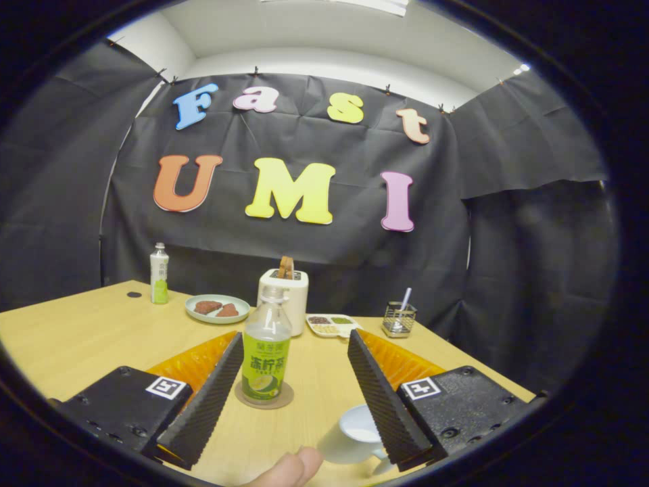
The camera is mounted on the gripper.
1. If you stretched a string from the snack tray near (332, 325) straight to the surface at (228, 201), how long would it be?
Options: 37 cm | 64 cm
64 cm
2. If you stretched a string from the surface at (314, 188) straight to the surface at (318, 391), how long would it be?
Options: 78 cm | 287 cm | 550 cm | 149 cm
78 cm
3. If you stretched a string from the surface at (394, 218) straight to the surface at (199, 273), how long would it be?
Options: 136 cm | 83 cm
83 cm
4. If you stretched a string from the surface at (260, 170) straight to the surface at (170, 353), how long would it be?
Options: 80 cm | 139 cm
80 cm
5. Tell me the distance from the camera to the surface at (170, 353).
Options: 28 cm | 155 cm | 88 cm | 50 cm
28 cm
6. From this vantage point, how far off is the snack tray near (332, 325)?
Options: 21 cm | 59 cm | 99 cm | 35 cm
59 cm
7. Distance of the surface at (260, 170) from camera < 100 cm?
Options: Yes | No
Yes
